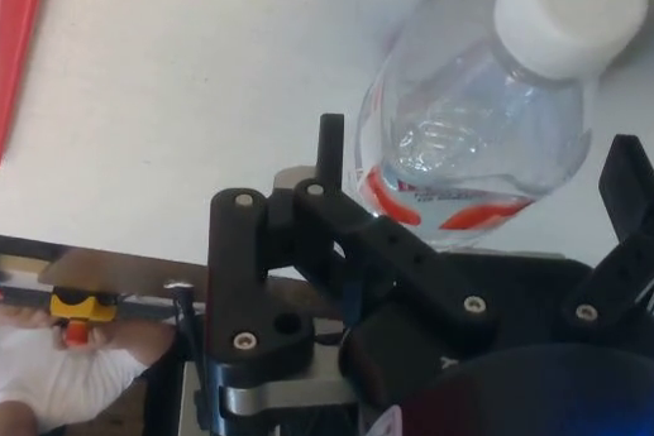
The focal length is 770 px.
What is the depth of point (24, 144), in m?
0.40
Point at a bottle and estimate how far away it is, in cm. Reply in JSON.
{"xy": [472, 132], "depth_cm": 21.3}
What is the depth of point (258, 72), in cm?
29.7
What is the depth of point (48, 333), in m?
1.84
